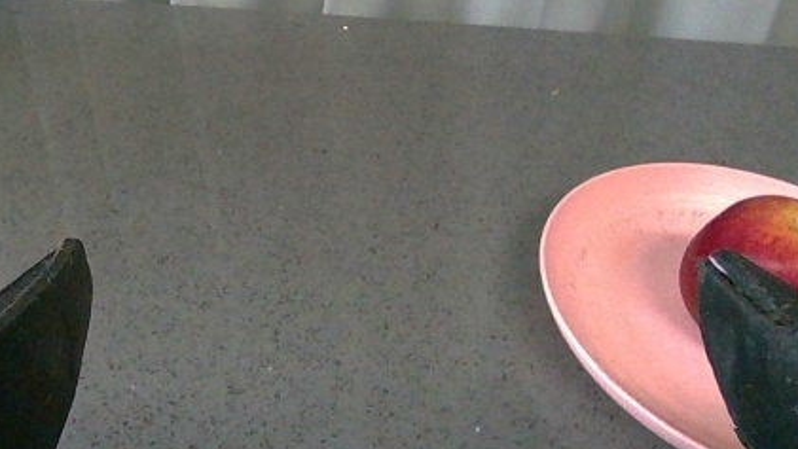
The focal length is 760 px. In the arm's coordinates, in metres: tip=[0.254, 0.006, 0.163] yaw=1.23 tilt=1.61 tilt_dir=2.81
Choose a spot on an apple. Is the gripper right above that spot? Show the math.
Apple: at (787, 235)
Where the gripper would land: below the picture
Gap right in the picture ≈ 0.222 m
Gap up in the picture ≈ 0.214 m
Picture right, in the arm's axes = (cos(yaw), sin(yaw)) = (cos(1.23), sin(1.23)) = (0.334, 0.942)
Picture up, in the arm's axes = (-sin(yaw), cos(yaw)) = (-0.942, 0.334)
Move = gap right × picture right + gap up × picture up = 0.222 × (0.334, 0.942) + 0.214 × (-0.942, 0.334) = (-0.127, 0.281) m
New position = tip + move = (0.254, 0.006) + (-0.127, 0.281) = (0.127, 0.287) m
Distance to move = √((-0.127)² + 0.281²) = 0.308 m
Lined up (within 0.02 m)? 0.308 ≥ 0.02, so no
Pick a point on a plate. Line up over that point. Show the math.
Plate: at (615, 235)
Where the gripper would land: below the picture
Gap right in the picture ≈ 0.180 m
Gap up in the picture ≈ 0.295 m
Picture right, in the arm's axes = (cos(yaw), sin(yaw)) = (cos(1.23), sin(1.23)) = (0.334, 0.942)
Picture up, in the arm's axes = (-sin(yaw), cos(yaw)) = (-0.942, 0.334)
Move = gap right × picture right + gap up × picture up = 0.180 × (0.334, 0.942) + 0.295 × (-0.942, 0.334) = (-0.218, 0.268) m
New position = tip + move = (0.254, 0.006) + (-0.218, 0.268) = (0.036, 0.274) m
Distance to move = √((-0.218)² + 0.268²) = 0.345 m
Lined up to begin with (within 0.02 m)? 0.345 ≥ 0.02, so no
